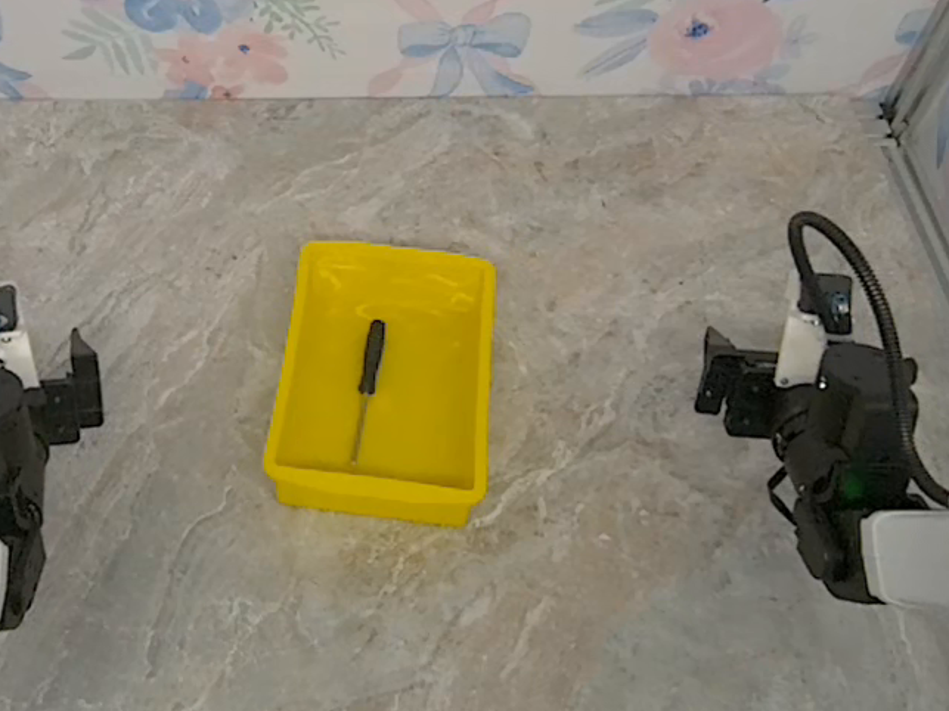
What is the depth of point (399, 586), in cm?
89.5
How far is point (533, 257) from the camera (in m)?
1.103
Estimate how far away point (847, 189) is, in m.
1.154
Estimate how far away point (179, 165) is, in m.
1.182
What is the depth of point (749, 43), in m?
1.201
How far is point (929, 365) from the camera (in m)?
1.019
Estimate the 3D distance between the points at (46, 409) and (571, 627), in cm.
44.7
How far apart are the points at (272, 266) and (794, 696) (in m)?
0.576
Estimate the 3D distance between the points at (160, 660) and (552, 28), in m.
0.737
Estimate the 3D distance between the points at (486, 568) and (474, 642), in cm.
6.1
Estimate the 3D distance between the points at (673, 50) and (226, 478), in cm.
67.0
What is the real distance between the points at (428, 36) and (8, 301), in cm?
58.6
